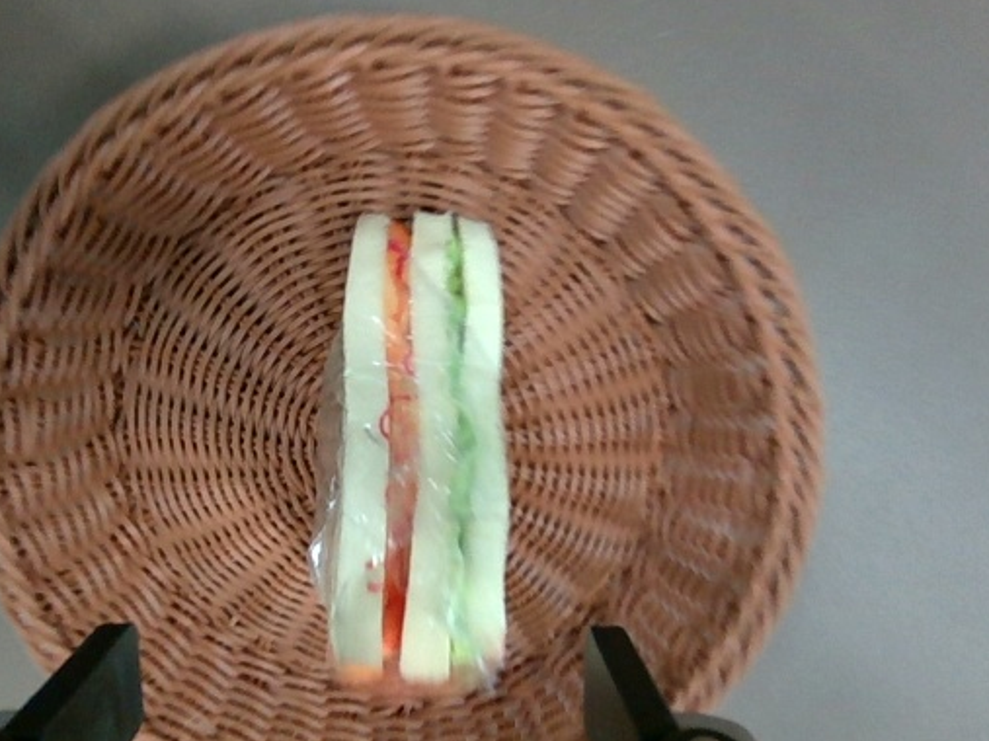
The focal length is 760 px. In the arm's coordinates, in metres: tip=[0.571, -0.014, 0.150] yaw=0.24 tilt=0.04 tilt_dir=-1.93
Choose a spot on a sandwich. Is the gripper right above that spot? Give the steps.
Sandwich: at (414, 482)
Going straight down, the gripper lands at: (388, 523)
Gap right in the picture ≈ 0.008 m
Gap up in the picture ≈ 0.011 m
Picture right, in the arm's axes = (cos(yaw), sin(yaw)) = (cos(0.24), sin(0.24)) = (0.971, 0.238)
Picture up, in the arm's axes = (-sin(yaw), cos(yaw)) = (-0.238, 0.971)
Move = gap right × picture right + gap up × picture up = 0.008 × (0.971, 0.238) + 0.011 × (-0.238, 0.971) = (0.005, 0.013) m
Goal = tip + move = (0.571, -0.014) + (0.005, 0.013) = (0.576, -0.001) m
Distance to move = √(0.005² + 0.013²) = 0.014 m
Lined up (within 0.02 m)? 0.014 < 0.02, so yes
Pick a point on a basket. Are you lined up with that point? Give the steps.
Basket: at (149, 404)
Going straight down, the gripper lands at: (388, 523)
Gap right in the picture ≈ -0.098 m
Gap up in the picture ≈ 0.022 m
Picture right, in the arm's axes = (cos(yaw), sin(yaw)) = (cos(0.24), sin(0.24)) = (0.971, 0.238)
Picture up, in the arm's axes = (-sin(yaw), cos(yaw)) = (-0.238, 0.971)
Move = gap right × picture right + gap up × picture up = -0.098 × (0.971, 0.238) + 0.022 × (-0.238, 0.971) = (-0.100, -0.002) m
Goal = tip + move = (0.571, -0.014) + (-0.100, -0.002) = (0.471, -0.016) m
Distance to move = √((-0.100)² + (-0.002)²) = 0.100 m
Lined up (within 0.02 m)? 0.100 ≥ 0.02, so no
